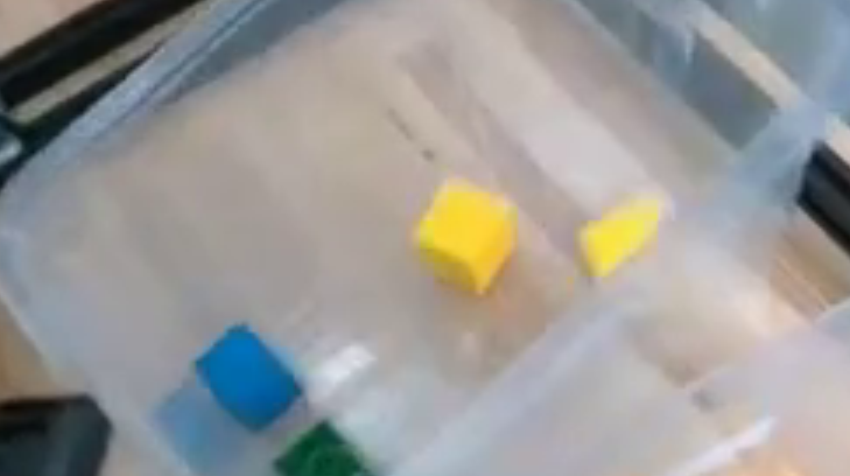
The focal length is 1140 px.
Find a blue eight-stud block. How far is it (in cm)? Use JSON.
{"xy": [246, 379], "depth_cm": 46.8}
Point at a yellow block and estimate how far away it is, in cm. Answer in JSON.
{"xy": [466, 236], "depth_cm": 49.4}
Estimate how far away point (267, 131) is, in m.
0.578
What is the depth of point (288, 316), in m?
0.521
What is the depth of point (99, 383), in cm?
52.5
